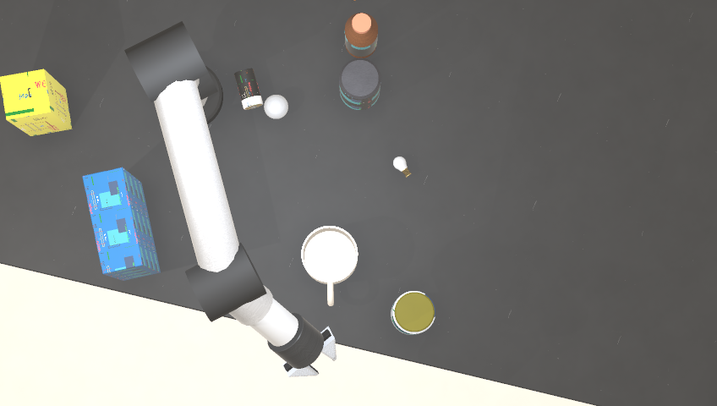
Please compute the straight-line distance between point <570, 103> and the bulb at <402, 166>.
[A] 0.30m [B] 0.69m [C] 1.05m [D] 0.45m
A
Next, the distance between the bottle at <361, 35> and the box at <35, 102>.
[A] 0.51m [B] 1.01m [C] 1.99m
A
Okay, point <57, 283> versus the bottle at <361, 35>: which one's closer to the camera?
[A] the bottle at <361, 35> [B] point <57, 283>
A
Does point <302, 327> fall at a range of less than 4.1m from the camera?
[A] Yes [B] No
A
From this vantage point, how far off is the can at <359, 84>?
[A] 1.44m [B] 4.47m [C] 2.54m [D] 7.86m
C
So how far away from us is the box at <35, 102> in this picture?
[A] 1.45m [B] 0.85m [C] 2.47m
C
